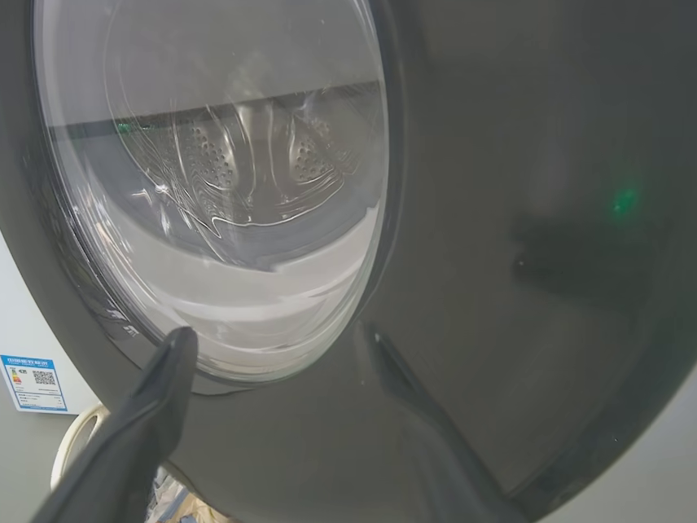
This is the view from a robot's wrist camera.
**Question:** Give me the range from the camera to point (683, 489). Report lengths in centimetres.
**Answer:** Depth: 71.6 centimetres.

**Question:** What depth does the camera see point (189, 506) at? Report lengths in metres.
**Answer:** Roughly 0.402 metres from the viewpoint.

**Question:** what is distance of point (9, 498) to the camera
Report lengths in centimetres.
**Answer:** 42.2 centimetres from the camera.

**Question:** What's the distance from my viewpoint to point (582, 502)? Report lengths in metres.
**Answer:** About 0.642 metres from the camera.

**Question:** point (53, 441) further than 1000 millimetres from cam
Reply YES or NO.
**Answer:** NO

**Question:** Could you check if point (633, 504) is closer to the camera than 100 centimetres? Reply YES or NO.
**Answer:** YES

